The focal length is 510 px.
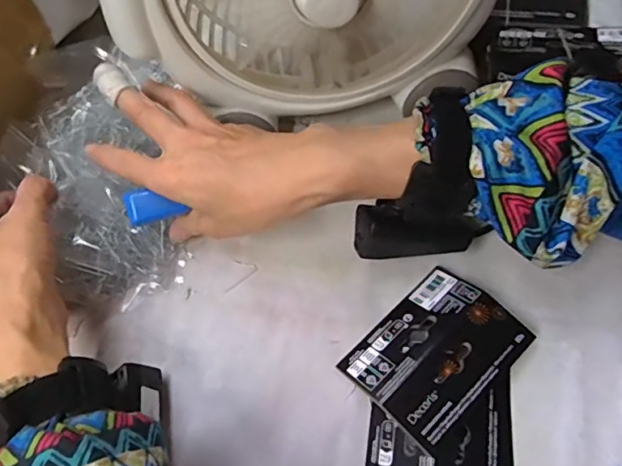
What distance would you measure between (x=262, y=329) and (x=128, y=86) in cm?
18.4

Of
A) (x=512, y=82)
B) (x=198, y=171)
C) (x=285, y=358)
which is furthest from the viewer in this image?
(x=285, y=358)

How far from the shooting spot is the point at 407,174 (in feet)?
0.908

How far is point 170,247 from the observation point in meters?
0.368

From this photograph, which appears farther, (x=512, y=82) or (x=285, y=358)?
(x=285, y=358)

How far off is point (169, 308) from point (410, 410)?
17.3 centimetres

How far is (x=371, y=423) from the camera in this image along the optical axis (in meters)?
0.317

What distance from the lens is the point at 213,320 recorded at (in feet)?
1.143

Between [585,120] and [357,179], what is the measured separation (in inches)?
4.59

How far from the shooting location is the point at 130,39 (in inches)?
12.45

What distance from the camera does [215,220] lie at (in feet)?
1.014

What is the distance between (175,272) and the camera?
14.37 inches

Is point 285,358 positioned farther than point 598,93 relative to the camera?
Yes

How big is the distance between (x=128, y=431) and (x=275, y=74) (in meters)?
0.277

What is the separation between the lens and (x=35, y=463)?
0.697 ft

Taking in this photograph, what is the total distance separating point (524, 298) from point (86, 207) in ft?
1.024

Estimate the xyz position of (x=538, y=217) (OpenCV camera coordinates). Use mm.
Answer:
(111, -8, 254)

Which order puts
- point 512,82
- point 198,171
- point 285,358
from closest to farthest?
point 512,82
point 198,171
point 285,358

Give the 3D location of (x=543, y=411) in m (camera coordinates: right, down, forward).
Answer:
(0.142, 0.110, 0.314)

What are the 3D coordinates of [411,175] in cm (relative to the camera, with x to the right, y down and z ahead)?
(5.4, -3.1, 27.8)

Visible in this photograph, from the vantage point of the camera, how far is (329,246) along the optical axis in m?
0.366

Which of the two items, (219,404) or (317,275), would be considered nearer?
(219,404)

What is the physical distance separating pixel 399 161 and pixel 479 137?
0.042 metres
